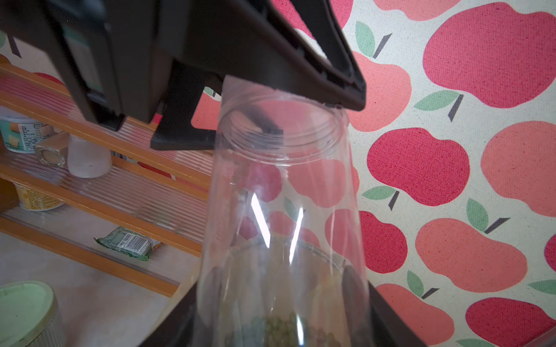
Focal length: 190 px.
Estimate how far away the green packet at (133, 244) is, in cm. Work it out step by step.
Real span ≈ 10.5 cm
Edges: (108, 234), (151, 251)
Span in the image = √((151 − 108)² + (251 − 234)²) = 46 px
Distance from the camera = focal length × real span ÷ span in the image = 190 × 10.5 ÷ 46 = 43.4 cm
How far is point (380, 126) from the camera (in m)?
0.42
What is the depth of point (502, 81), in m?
0.34
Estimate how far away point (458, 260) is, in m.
0.43
